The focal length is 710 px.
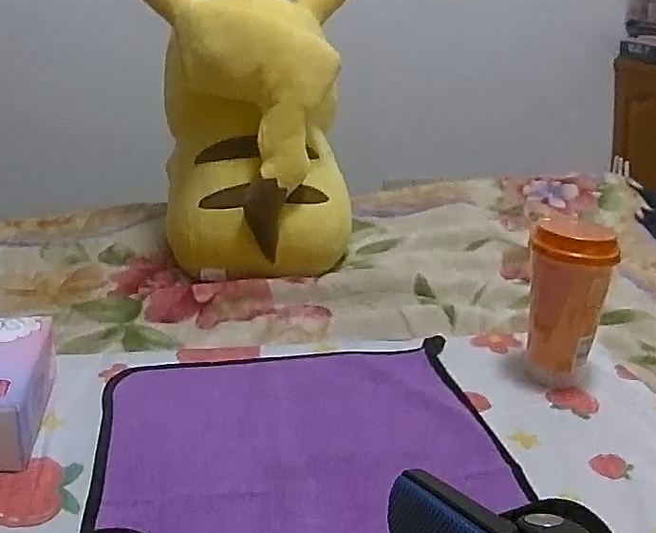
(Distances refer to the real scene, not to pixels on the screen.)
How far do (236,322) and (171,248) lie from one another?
0.651 feet

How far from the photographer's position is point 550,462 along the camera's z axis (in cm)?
48.8

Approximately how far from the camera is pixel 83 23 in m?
1.63

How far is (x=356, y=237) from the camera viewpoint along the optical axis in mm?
1017

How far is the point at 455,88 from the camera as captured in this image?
1.91 m

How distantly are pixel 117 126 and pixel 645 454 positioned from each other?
154.3 centimetres

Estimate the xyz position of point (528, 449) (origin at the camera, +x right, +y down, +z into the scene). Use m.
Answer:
(0.155, 0.132, 0.505)

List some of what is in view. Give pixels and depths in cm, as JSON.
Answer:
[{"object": "purple towel", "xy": [293, 445], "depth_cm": 49.3}, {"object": "yellow plush toy", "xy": [255, 150], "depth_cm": 82.2}, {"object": "orange cup", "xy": [569, 302], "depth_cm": 56.8}]

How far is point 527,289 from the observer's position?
0.85 meters

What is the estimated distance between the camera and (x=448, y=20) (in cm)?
184.4

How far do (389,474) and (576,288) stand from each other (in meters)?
0.23

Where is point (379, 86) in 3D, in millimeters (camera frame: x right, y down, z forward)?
(149, -478, 1862)

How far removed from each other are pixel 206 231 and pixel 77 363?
26.4 centimetres

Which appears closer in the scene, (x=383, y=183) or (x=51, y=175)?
(x=51, y=175)

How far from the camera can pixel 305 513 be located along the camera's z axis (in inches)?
16.51

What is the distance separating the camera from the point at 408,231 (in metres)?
1.03

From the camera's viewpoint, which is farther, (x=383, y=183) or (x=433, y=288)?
(x=383, y=183)
